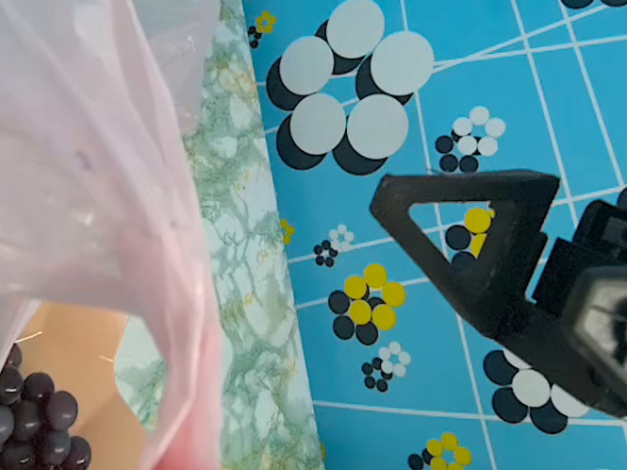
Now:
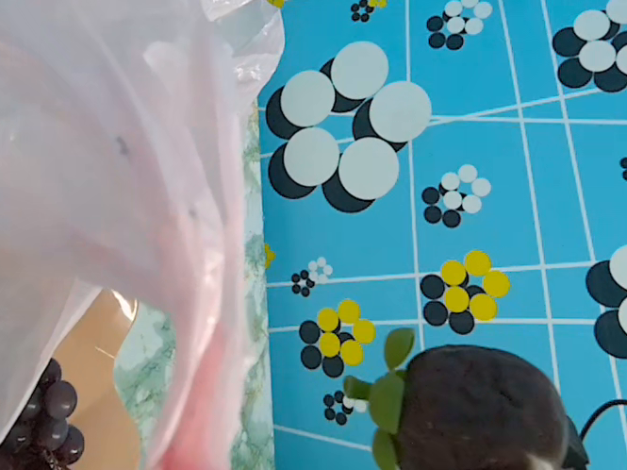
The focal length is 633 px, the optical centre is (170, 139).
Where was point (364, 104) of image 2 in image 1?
[364, 61]
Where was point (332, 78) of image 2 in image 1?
[328, 40]
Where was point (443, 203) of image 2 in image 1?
[458, 150]
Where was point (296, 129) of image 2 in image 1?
[299, 98]
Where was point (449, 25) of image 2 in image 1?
out of view
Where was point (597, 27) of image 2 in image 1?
out of view
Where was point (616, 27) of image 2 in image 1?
out of view
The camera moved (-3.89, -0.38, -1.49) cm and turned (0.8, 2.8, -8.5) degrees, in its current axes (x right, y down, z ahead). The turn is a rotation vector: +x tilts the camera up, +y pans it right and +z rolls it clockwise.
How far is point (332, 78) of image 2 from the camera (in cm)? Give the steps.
Same point in image 1: (328, 40)
Lens distortion: small, but non-square pixels can throw off triangulation
Depth by eye ≈ 87.9 cm
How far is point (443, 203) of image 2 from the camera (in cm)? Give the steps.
Same point in image 1: (458, 150)
Lens distortion: small
Without the rotation = (458, 150) rotated by (-0.8, -2.8, 8.5) degrees = (416, 198)
Shift in x = 416 - 443 = -27 px
Pixels from centre = 416 - 170 = 246 px
Depth = (focal length * move right - pixels from centre * move ahead) / shift = (633 * (-3.89) - 246 * (-1.49)) / (-27) = (-2462.37 - (-366.54)) / (-27) = -2095.83 / (-27) = 77.6 cm
